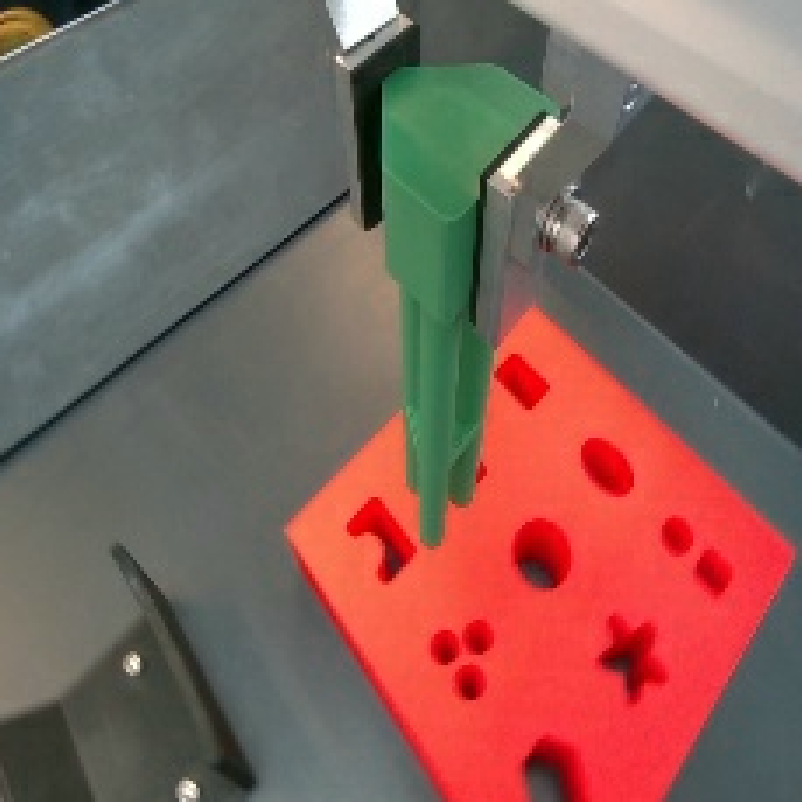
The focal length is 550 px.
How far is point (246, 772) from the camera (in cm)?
31.5
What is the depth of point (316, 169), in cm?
56.3
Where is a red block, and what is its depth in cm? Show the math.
Pixel: (600, 593)
Endpoints: (407, 734), (683, 445)
Size in the image = √((683 - 407)² + (734 - 445)²) = 400 px
Real size ≈ 23.0 cm
Distance from the camera = focal length × real size / size in the image = 550 × 23.0 / 400 = 31.6 cm
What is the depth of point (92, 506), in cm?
42.2
